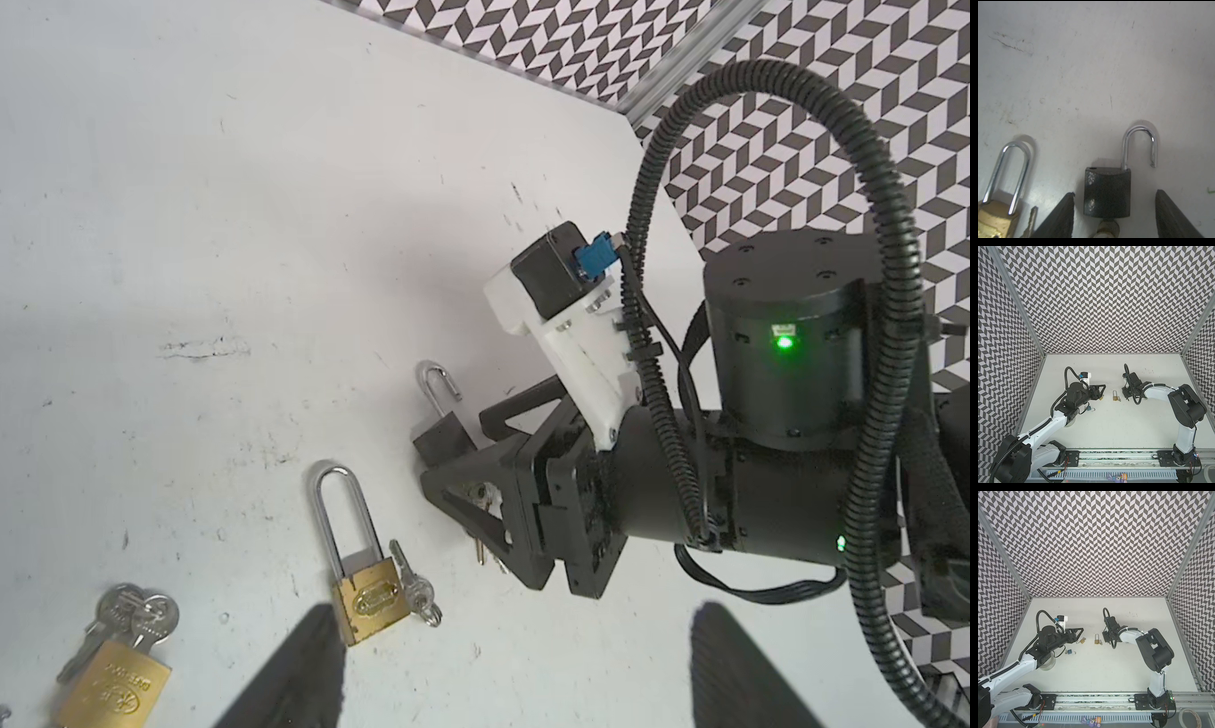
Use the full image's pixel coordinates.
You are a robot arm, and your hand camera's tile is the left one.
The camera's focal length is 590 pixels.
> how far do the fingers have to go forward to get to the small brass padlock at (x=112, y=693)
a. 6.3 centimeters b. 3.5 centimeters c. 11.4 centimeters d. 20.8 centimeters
a
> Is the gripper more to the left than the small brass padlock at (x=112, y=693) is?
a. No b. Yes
a
